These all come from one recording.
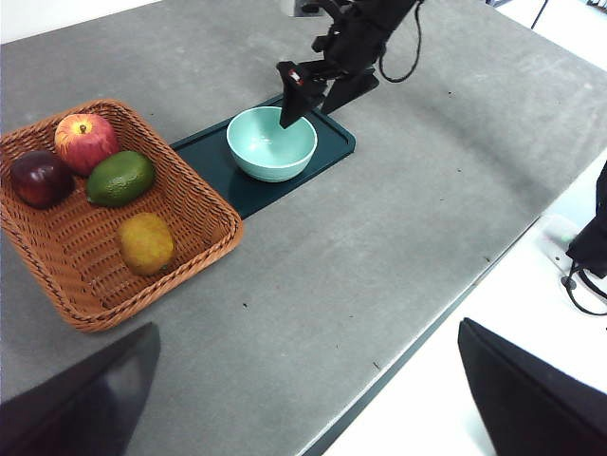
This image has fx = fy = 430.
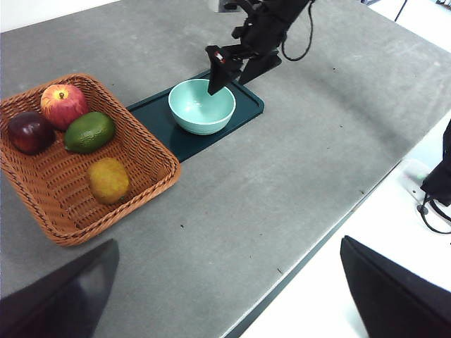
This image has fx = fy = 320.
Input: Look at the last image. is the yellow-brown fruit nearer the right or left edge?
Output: Left
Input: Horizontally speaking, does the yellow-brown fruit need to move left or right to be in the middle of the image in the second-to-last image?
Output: Right
